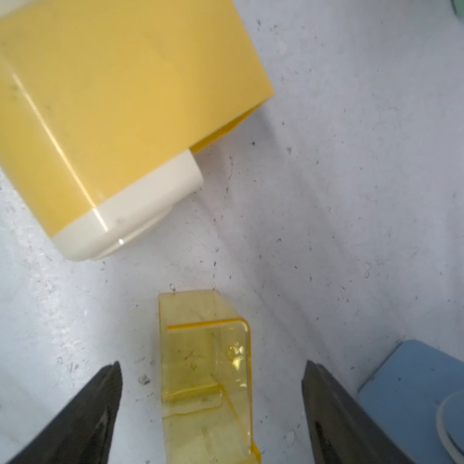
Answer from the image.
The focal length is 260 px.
Operator: How far are the tips of the gripper jaws from the yellow pencil sharpener at column 99, row 113 (centimeters)?
Robot: 8.9 cm
